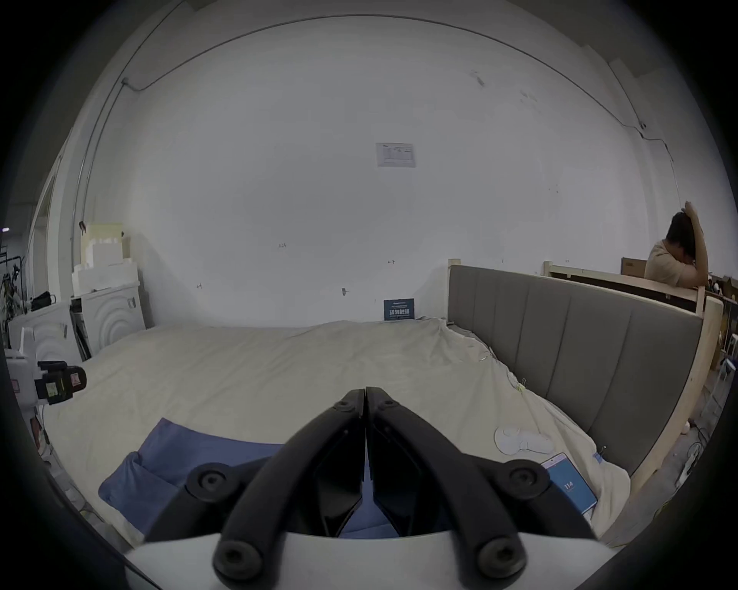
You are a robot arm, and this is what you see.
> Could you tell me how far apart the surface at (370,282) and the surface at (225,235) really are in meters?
0.938 meters
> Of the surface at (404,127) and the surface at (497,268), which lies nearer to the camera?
the surface at (404,127)
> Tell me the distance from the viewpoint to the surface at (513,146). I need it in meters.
1.095 meters
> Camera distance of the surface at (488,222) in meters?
1.194 meters
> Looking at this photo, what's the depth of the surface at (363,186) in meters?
1.122 meters
